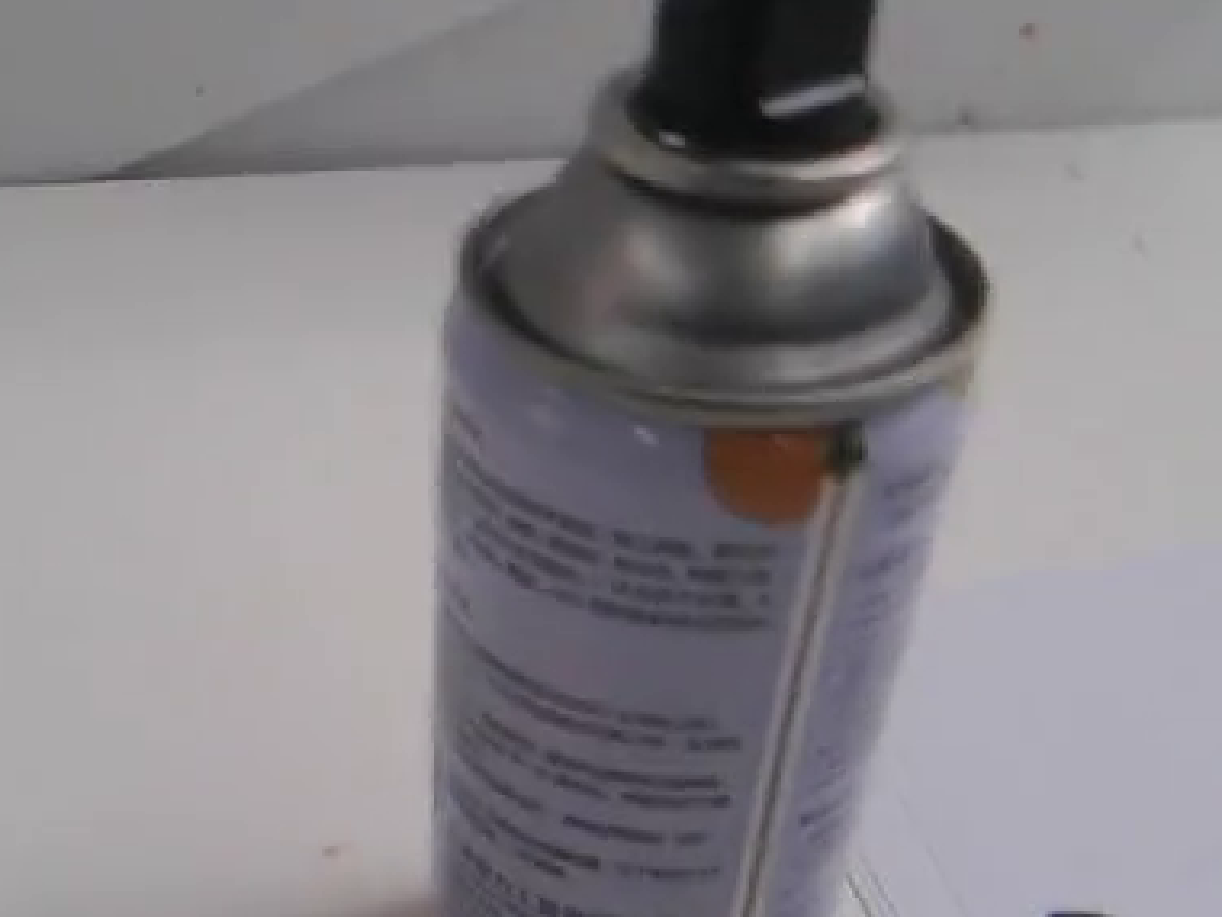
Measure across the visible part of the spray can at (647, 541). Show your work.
True size: about 5.4 cm
Edges: (442, 498), (914, 599)
Size in pixels = sqrt((914 - 442)^2 + (599 - 498)^2) = 483 px
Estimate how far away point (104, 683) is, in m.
0.314
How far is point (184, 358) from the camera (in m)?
0.409
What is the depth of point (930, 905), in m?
0.275
